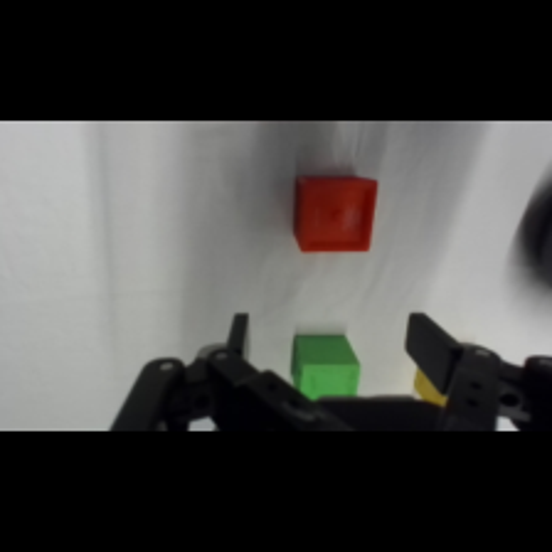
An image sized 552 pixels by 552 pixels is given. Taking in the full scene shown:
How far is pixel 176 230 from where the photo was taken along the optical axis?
0.275 metres

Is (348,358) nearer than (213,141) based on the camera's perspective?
No

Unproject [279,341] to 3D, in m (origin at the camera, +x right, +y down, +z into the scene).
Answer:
(0.003, 0.067, 0.324)

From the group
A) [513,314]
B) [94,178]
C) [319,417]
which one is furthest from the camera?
[513,314]

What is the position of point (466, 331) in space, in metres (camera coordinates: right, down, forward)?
(0.211, 0.058, 0.331)

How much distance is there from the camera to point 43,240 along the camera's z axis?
0.273m

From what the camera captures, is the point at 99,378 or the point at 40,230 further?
the point at 99,378

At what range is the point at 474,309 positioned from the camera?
1.055 ft

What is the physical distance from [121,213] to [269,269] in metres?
0.144

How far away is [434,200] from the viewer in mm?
277

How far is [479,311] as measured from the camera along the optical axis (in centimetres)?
32.3

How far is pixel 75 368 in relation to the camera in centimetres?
32.5

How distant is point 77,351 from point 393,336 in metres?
0.341

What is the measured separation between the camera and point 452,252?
296mm

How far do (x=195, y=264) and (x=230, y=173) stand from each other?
0.091m

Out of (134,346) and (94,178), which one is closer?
(94,178)

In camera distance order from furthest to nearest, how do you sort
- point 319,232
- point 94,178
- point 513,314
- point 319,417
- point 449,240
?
point 513,314 > point 449,240 > point 94,178 > point 319,232 > point 319,417

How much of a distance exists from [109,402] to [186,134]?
0.999 ft

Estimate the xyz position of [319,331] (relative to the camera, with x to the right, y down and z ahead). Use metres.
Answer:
(0.045, 0.056, 0.322)

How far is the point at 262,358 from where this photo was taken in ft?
1.087

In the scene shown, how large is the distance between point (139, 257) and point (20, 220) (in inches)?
4.09

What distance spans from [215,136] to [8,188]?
0.184 metres

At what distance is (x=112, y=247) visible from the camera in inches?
10.97
